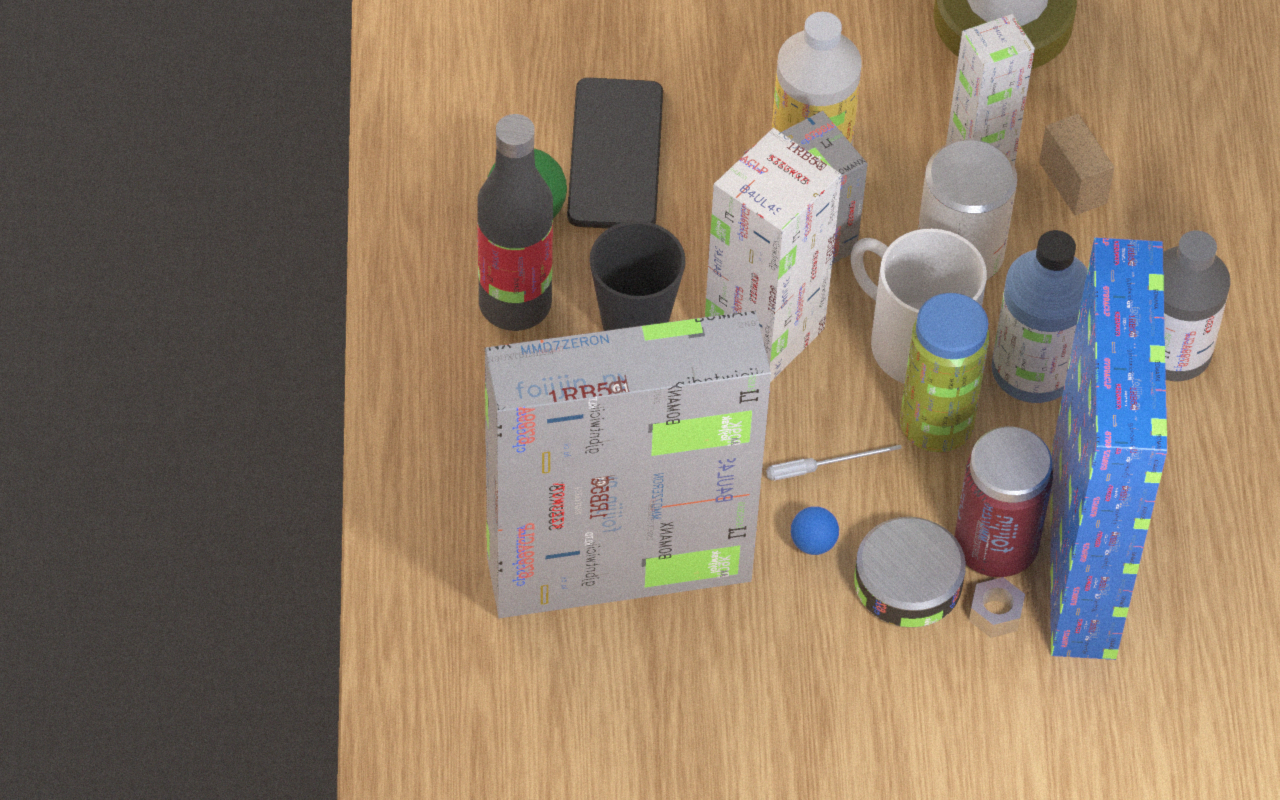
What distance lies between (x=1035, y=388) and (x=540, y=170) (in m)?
0.44

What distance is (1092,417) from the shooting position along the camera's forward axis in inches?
117.04

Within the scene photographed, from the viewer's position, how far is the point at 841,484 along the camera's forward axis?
10.715ft

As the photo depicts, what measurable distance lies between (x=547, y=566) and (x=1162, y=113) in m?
0.72

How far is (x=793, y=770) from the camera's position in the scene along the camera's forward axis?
10.244ft

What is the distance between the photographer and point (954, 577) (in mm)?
3180

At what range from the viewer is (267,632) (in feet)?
13.35

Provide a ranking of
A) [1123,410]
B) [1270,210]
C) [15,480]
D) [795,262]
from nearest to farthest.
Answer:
[1123,410]
[795,262]
[1270,210]
[15,480]

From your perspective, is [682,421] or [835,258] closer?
[682,421]

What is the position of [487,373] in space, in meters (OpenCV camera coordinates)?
(-0.111, -0.019, 2.982)

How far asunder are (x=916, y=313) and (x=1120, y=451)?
34.2 centimetres

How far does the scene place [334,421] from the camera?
421.0cm

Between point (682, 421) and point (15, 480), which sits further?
point (15, 480)

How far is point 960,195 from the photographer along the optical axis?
3.29 meters

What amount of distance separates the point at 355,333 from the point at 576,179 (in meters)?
0.23

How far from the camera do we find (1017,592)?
319.1 cm

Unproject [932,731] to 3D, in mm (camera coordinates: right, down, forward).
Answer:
(224, 254, 3144)
